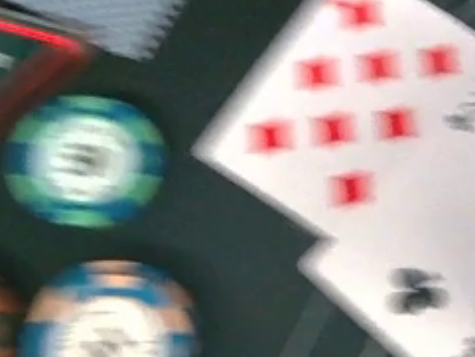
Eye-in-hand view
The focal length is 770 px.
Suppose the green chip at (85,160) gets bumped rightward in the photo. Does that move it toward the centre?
yes

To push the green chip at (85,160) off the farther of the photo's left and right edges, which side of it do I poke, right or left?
left

